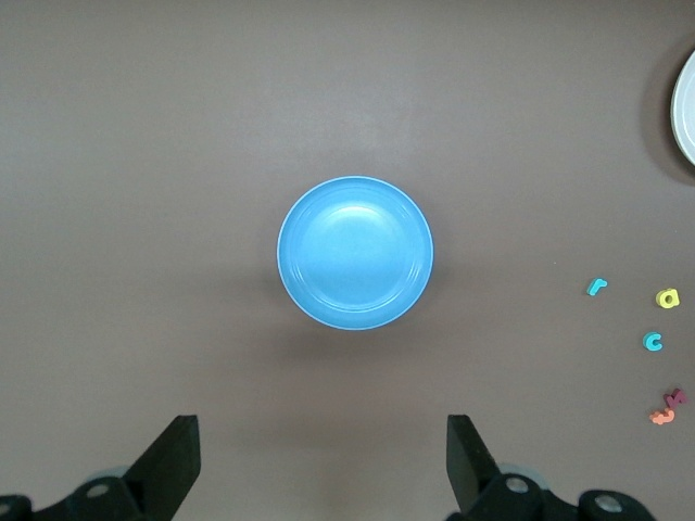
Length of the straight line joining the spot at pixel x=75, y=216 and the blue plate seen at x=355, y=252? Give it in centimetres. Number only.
37.0

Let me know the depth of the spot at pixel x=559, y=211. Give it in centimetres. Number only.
54.9

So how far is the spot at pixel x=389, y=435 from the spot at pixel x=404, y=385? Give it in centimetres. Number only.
8.0

